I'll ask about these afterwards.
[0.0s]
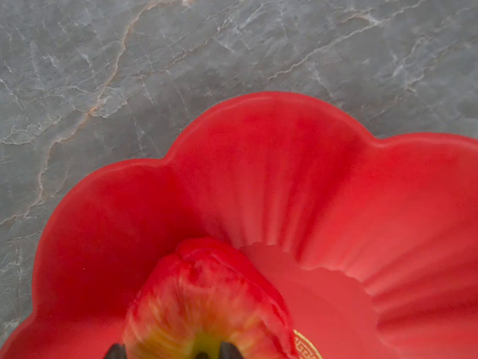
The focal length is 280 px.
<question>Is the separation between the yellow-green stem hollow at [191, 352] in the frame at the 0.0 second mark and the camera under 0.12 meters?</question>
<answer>yes</answer>
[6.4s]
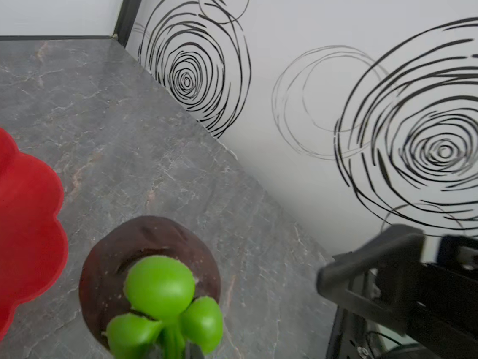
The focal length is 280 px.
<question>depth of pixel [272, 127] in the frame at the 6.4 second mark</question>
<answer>approx. 0.645 meters</answer>
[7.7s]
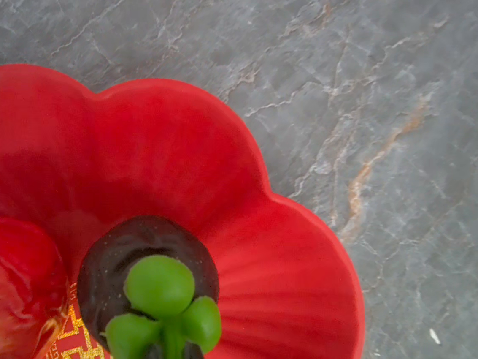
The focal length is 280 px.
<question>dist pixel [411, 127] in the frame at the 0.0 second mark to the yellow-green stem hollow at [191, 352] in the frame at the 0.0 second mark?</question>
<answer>approx. 0.166 meters</answer>
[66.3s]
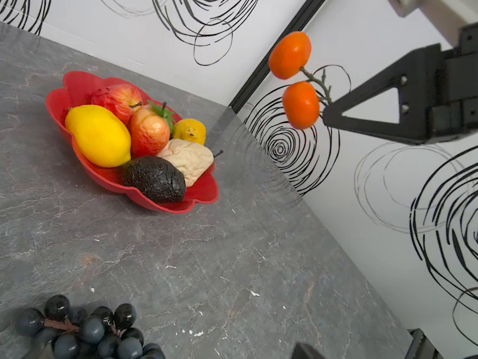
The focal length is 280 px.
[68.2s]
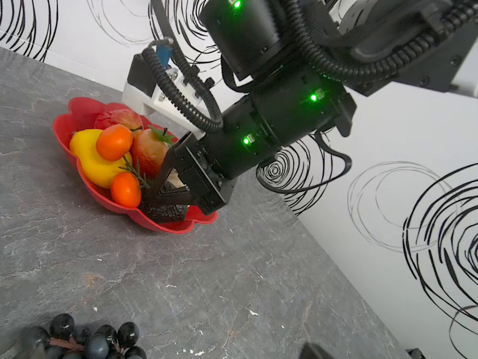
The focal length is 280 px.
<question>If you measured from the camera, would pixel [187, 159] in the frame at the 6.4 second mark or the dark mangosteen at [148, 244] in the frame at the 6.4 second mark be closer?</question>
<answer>the dark mangosteen at [148, 244] in the frame at the 6.4 second mark</answer>
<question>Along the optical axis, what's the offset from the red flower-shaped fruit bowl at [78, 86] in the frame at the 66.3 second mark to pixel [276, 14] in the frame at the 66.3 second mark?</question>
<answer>approx. 0.487 meters</answer>
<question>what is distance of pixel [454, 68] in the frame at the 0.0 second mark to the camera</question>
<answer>approx. 0.195 meters</answer>
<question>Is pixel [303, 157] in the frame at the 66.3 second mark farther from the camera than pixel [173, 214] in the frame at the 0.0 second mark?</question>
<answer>yes</answer>
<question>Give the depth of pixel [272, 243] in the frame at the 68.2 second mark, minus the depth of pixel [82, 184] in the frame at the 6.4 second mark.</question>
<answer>0.249 meters</answer>
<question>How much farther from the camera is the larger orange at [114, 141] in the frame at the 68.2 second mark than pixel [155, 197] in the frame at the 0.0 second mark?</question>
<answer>0.164 meters</answer>
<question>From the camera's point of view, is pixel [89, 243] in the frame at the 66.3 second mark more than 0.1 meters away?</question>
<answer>yes</answer>
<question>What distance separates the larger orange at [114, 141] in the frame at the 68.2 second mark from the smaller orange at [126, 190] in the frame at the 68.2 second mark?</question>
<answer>approx. 0.052 meters</answer>
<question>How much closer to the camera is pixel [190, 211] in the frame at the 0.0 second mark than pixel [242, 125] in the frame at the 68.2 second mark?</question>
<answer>0.108 meters</answer>
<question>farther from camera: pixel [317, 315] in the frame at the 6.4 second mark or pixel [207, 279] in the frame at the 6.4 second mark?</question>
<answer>pixel [317, 315] in the frame at the 6.4 second mark</answer>
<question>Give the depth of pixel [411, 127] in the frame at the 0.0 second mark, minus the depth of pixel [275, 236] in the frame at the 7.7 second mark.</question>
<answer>0.045 meters</answer>
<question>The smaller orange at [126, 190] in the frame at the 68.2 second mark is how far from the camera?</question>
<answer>approx. 0.299 meters</answer>
